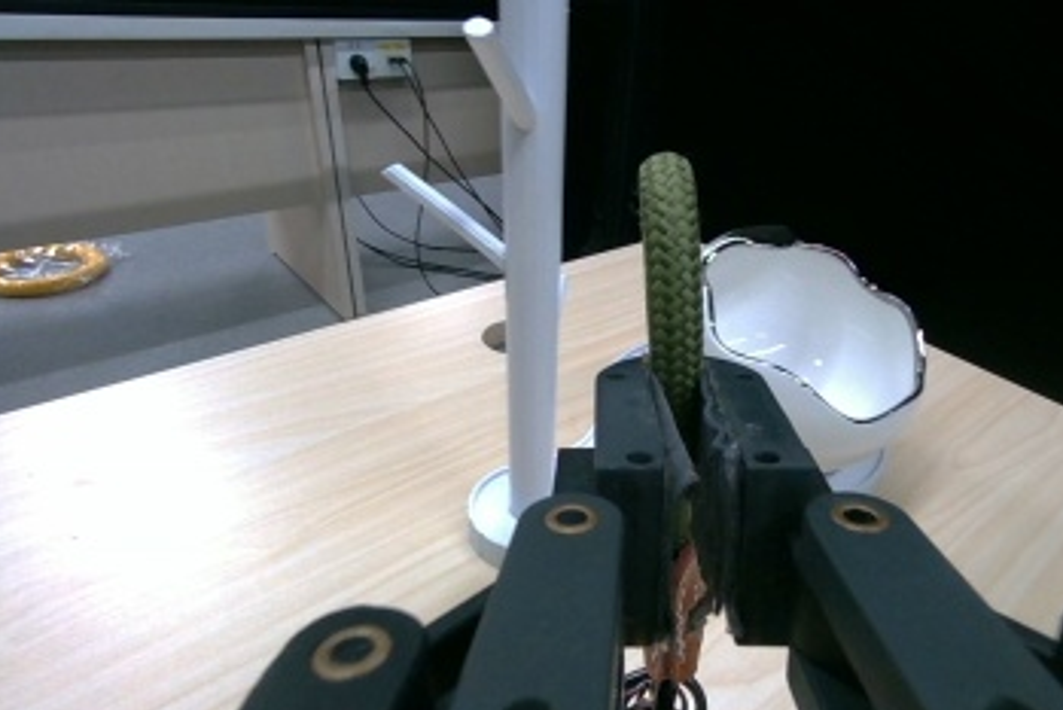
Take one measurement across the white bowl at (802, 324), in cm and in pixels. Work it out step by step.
Actual size ≈ 12.3 cm
Opposite edges: (719, 242), (904, 428)
Size in pixels = √((904 − 719)² + (428 − 242)²) = 262 px
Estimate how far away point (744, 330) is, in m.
0.379
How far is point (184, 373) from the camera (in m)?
0.400
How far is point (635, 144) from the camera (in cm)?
133.8
